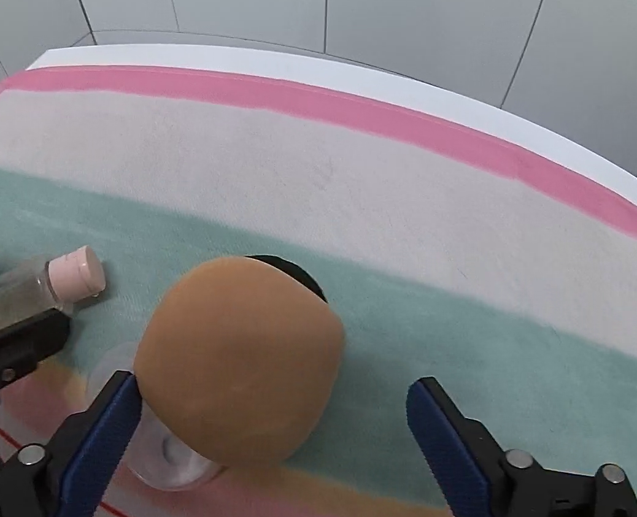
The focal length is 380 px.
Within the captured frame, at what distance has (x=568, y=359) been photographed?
13.7 cm

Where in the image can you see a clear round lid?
(165, 451)

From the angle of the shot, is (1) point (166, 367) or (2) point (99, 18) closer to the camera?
(1) point (166, 367)

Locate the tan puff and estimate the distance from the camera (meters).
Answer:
(239, 359), 0.097 meters

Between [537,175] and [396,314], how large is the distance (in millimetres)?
128

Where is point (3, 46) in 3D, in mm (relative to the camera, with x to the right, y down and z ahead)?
(-907, -666, 699)

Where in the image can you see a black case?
[288,267]

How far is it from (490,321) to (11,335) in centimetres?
18.1

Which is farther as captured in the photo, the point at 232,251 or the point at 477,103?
the point at 477,103

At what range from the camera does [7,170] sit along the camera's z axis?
0.567ft

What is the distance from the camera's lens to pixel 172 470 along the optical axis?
0.103m

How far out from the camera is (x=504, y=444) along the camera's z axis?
119 mm

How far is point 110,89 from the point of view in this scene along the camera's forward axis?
0.209 metres

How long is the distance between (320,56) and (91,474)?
100.5cm

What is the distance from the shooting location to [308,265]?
15.1cm

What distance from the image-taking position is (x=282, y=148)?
0.182 meters

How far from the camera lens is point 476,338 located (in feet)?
0.458

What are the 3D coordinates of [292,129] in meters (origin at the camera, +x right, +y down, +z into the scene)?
(-0.012, -0.067, 0.189)

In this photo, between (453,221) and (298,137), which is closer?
(453,221)

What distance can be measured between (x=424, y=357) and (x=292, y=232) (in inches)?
2.89
